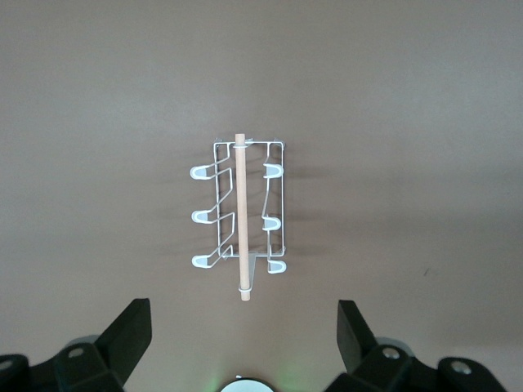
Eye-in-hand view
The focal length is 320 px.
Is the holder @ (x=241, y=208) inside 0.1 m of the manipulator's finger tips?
No.
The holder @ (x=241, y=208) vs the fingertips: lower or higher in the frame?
Higher.
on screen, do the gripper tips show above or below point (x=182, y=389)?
Above.
